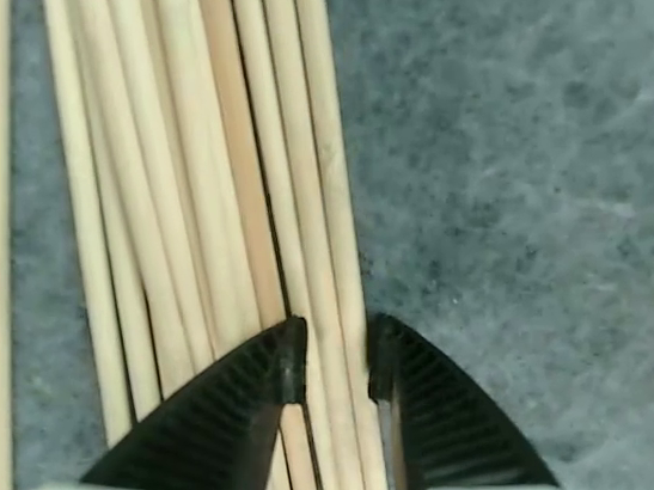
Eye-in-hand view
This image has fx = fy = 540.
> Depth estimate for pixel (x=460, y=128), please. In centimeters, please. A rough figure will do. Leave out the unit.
11
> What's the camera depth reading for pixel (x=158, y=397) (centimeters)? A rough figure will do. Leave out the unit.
12
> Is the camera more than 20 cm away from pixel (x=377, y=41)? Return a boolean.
False
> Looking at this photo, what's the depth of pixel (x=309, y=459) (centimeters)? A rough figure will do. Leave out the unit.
12
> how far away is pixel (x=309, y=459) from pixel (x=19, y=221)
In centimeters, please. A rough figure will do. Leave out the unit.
8
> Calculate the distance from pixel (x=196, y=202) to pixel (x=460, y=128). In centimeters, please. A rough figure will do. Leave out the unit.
6
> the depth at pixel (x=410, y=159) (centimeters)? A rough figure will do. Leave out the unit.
11
